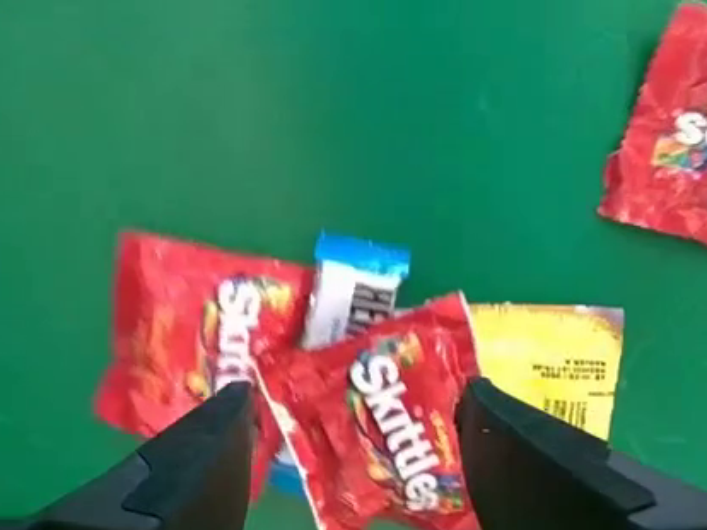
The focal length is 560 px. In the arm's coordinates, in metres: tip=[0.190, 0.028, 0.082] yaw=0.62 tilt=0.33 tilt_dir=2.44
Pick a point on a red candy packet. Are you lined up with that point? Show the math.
Red candy packet: pixel (364, 392)
Where the gripper would land: (359, 357)
Offset right in the image ≈ 0.002 m
Offset up in the image ≈ -0.011 m
Image right, in the arm's axes = (cos(yaw), sin(yaw)) = (cos(0.62), sin(0.62)) = (0.814, 0.581)
Image up, in the arm's axes = (-sin(yaw), cos(yaw)) = (-0.581, 0.814)
Move = offset right · image right + offset up · image up = 0.002 · (0.814, 0.581) + (-0.011) · (-0.581, 0.814) = (0.008, -0.008) m
Goal = tip + move = (0.190, 0.028) + (0.008, -0.008) = (0.198, 0.020) m
Length of the move = √(0.008² + (-0.008)²) = 0.011 m
Lined up (within 0.02 m)? 0.011 < 0.02, so yes
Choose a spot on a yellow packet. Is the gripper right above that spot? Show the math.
Yellow packet: pixel (547, 344)
Where the gripper would land: (359, 357)
Offset right in the image ≈ 0.066 m
Offset up in the image ≈ 0.003 m
Image right, in the arm's axes = (cos(yaw), sin(yaw)) = (cos(0.62), sin(0.62)) = (0.814, 0.581)
Image up, in the arm's axes = (-sin(yaw), cos(yaw)) = (-0.581, 0.814)
Move = offset right · image right + offset up · image up = 0.066 · (0.814, 0.581) + 0.003 · (-0.581, 0.814) = (0.052, 0.041) m
Goal = tip + move = (0.190, 0.028) + (0.052, 0.041) = (0.242, 0.069) m
Length of the move = √(0.052² + 0.041²) = 0.066 m
Lined up (within 0.02 m)? 0.066 ≥ 0.02, so no
